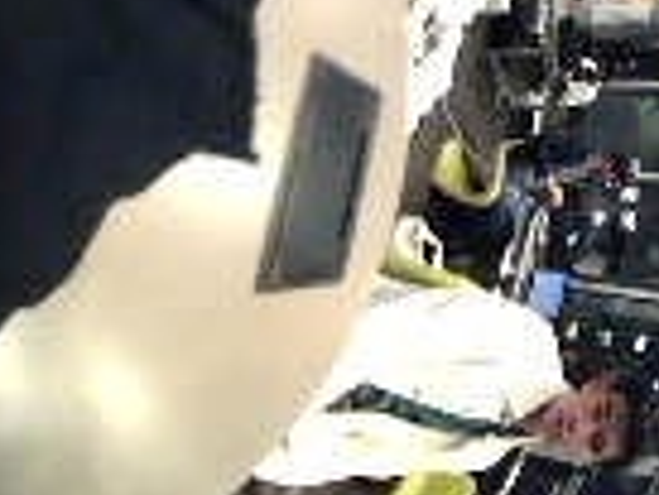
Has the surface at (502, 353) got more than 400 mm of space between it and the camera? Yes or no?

Yes.

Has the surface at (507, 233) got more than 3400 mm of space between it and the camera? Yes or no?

No.

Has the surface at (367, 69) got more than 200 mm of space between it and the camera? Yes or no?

Yes.

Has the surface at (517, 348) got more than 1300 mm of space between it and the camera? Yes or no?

No.

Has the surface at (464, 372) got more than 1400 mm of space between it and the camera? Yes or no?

No.

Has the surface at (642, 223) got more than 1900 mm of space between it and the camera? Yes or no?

Yes.

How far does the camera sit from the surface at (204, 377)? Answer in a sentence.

The depth is 326 mm.

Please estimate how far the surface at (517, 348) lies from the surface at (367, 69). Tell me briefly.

roughly 607 mm

